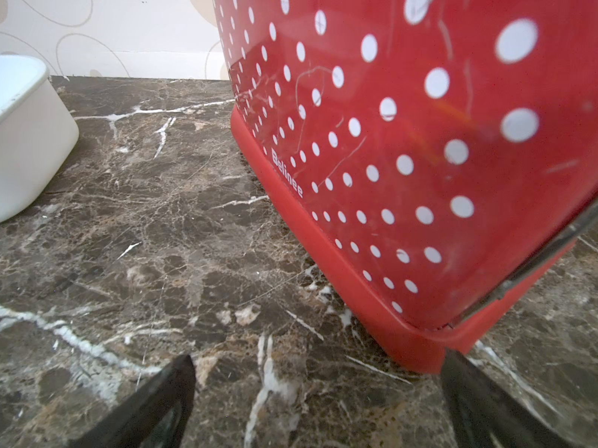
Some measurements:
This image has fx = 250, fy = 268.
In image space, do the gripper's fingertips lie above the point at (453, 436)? yes
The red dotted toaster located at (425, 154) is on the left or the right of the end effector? right
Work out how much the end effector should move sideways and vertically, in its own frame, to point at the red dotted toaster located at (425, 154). 1.2 in to the right / 2.8 in up
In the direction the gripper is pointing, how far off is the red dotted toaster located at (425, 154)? approximately 0.5 in
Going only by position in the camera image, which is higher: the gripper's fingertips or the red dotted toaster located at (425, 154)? the red dotted toaster located at (425, 154)
